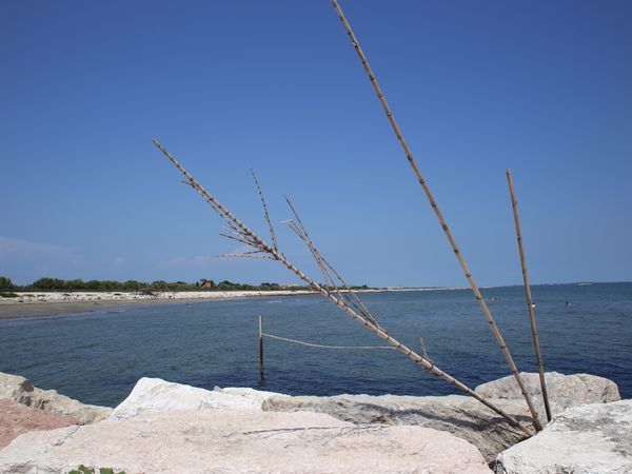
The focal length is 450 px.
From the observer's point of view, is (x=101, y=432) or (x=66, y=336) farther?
(x=66, y=336)

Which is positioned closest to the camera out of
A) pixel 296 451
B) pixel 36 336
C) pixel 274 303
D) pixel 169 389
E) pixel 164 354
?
pixel 296 451

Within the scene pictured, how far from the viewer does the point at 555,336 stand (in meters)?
25.1

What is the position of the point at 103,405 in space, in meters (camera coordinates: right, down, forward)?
(-5.92, 4.69, 12.42)

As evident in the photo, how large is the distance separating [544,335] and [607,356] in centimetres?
775

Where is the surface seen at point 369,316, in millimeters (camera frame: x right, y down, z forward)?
(629, 940, 5266)

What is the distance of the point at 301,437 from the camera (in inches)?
188

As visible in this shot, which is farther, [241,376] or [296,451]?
[241,376]

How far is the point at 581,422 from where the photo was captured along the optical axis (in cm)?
430

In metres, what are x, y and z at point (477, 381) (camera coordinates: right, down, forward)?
(5.19, 4.65, 14.29)

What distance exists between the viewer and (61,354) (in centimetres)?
2123

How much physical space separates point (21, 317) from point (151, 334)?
805 inches

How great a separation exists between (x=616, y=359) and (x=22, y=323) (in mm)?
40262

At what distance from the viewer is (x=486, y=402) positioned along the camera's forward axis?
5.36m

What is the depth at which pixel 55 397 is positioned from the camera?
329 inches

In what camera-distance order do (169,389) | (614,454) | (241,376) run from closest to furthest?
1. (614,454)
2. (169,389)
3. (241,376)

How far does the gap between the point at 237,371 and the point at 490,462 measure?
1345cm

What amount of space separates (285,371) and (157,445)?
12721mm

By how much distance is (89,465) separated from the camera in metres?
4.25

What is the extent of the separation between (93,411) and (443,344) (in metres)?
18.1

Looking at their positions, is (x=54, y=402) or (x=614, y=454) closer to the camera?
(x=614, y=454)

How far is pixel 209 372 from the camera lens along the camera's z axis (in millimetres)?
16953

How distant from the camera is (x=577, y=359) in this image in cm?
1786
